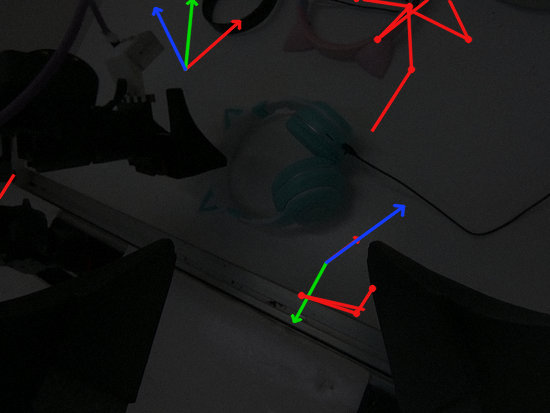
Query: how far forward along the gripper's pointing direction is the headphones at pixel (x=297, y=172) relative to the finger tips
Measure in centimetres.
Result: The headphones at pixel (x=297, y=172): 18.9cm.
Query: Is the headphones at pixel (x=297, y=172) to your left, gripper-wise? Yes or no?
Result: No.
